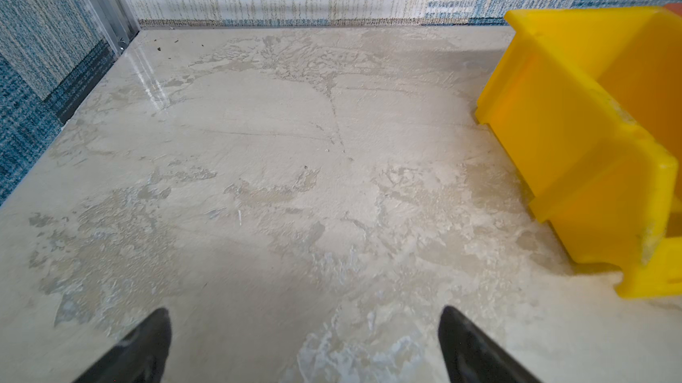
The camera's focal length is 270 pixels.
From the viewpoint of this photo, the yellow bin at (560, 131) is 6 inches away.
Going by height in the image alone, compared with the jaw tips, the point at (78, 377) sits lower.
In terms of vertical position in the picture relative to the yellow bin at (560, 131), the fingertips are further down.
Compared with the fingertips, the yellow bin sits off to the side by 6 inches right.
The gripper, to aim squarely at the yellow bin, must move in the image up.
